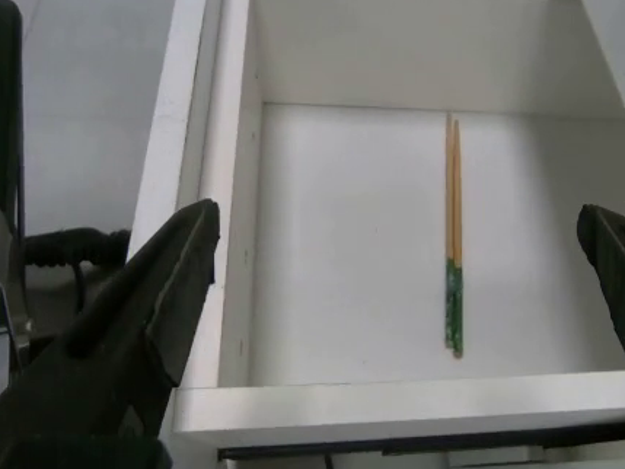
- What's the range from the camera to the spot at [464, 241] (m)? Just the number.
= 0.393
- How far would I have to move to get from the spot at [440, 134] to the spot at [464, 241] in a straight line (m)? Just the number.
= 0.114
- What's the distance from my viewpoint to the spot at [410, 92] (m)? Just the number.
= 0.410
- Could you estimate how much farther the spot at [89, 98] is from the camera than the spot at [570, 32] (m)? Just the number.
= 0.582
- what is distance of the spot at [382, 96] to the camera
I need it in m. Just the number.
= 0.419
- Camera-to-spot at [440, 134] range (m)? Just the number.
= 0.443
